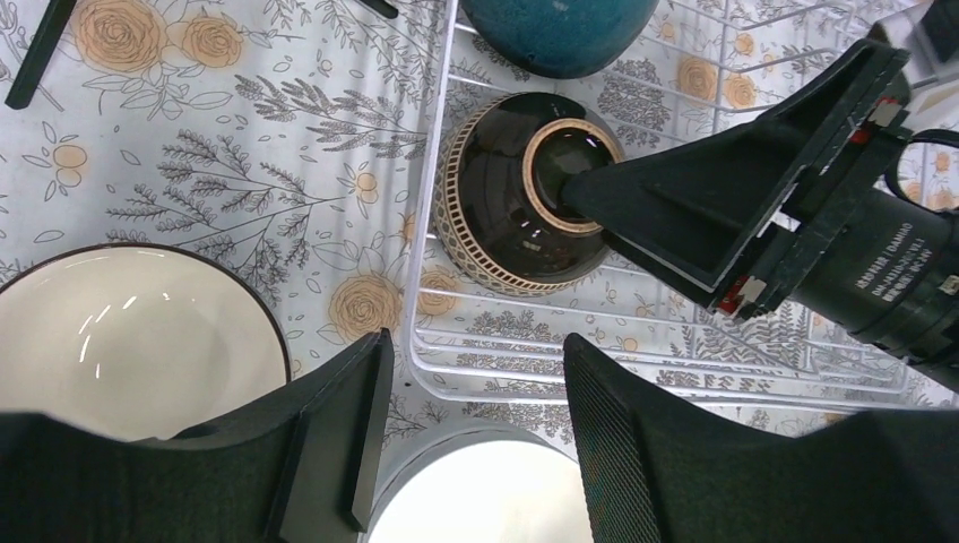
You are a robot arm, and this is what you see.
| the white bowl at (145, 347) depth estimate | 0.24 meters |
